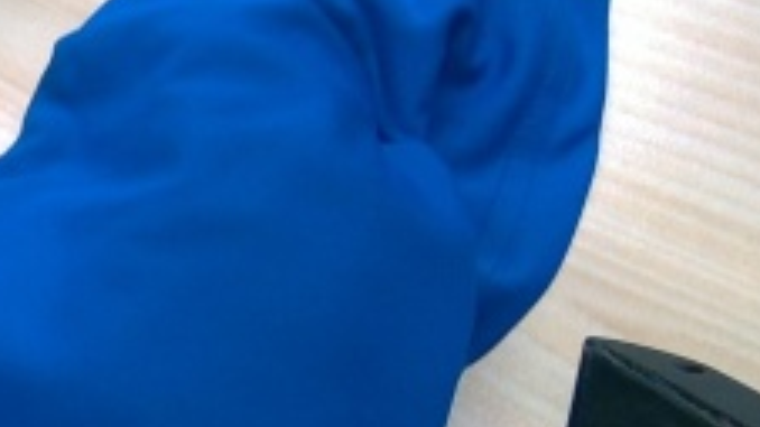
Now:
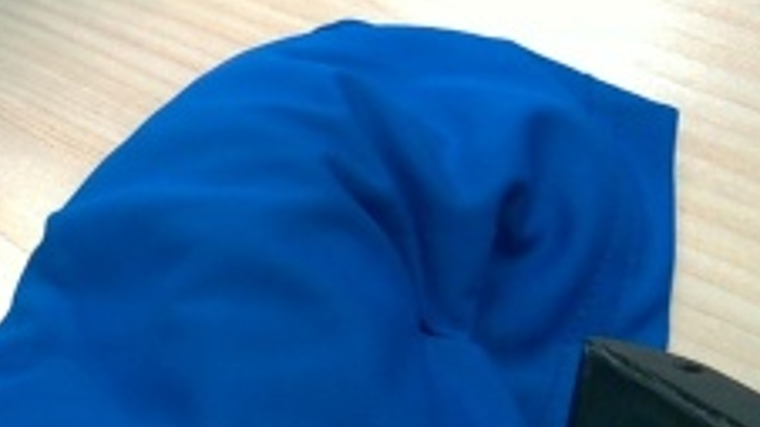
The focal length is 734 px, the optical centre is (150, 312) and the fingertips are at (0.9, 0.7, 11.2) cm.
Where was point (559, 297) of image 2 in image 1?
[502, 118]
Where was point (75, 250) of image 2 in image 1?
[80, 68]
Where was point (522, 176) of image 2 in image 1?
[469, 8]
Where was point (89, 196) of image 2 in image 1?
[92, 25]
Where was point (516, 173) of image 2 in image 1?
[463, 3]
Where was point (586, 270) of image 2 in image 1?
[526, 95]
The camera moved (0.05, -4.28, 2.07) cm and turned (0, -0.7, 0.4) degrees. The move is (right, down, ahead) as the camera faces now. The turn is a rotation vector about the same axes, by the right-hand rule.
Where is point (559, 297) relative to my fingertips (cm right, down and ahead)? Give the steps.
Match in image 1: (502, 118)
Lens distortion: small
Without the rotation = (502, 118) rotated by (0, 0.7, -0.4) degrees = (512, 114)
Shift in y = 114 - 297 = -183 px
Pixels from centre = 114 - 312 = -198 px
Depth = (focal length * move down - pixels from centre * move ahead) / shift = (734 * (-4.28) - (-198) * 2.07) / (-183) = (-3141.52 - (-409.86)) / (-183) = -2731.66 / (-183) = 14.9 cm
Right of the camera = (x - centre x) * depth / focal length = (559 - 150) * 14.9 / 734 = 8.3 cm
Down from the camera = (y - centre y) * depth / focal length = (297 - 312) * 14.9 / 734 = -0.3 cm
From the fingertips = (right, down, depth) - fingertips = (8.3, -0.3, 14.9) - (0.9, 0.7, 11.2) = (7.4, -1.0, 3.7) cm
If I closed now, would that point be between the fingertips? no
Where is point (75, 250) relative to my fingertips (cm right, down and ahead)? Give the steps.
Match in image 1: (80, 68)
Lens distortion: small
Without the rotation = (80, 68) rotated by (0, 0.7, -0.4) degrees = (87, 69)
Shift in y = 69 - 250 = -181 px
Pixels from centre = 69 - 312 = -243 px
Depth = (focal length * move down - pixels from centre * move ahead) / shift = (734 * (-4.28) - (-243) * 2.07) / (-181) = (-3141.52 - (-503.01)) / (-181) = -2638.51 / (-181) = 14.6 cm
Right of the camera = (x - centre x) * depth / focal length = (75 - 150) * 14.6 / 734 = -1.5 cm
Down from the camera = (y - centre y) * depth / focal length = (250 - 312) * 14.6 / 734 = -1.2 cm
From the fingertips = (right, down, depth) - fingertips = (-1.5, -1.2, 14.6) - (0.9, 0.7, 11.2) = (-2.4, -1.9, 3.4) cm
If I closed now, would that point be between the fingertips? no
